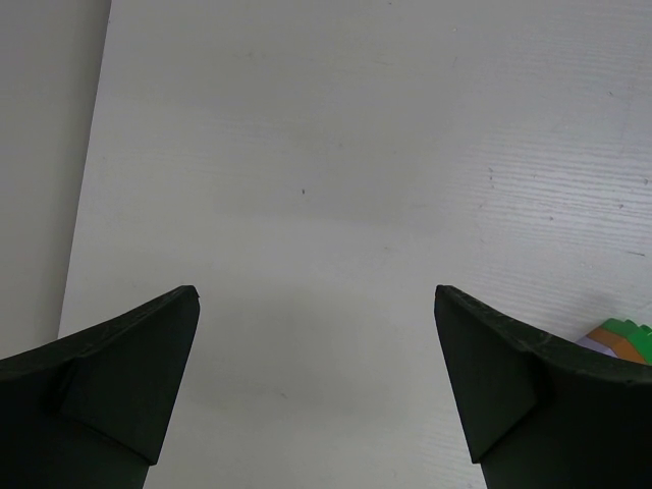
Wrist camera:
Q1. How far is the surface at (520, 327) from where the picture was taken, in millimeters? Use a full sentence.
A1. The surface at (520, 327) sits 99 millimeters from the camera.

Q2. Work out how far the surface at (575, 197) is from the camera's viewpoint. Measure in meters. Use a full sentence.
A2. Seen from the camera, the surface at (575, 197) lies at a depth of 0.25 meters.

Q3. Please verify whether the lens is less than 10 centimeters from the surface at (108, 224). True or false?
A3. false

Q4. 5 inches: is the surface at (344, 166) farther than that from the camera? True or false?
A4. true

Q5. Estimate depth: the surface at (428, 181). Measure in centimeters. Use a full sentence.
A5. The range from the camera to the surface at (428, 181) is 26 centimeters.

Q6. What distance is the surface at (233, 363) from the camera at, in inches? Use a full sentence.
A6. The surface at (233, 363) lies at roughly 11 inches from the camera.

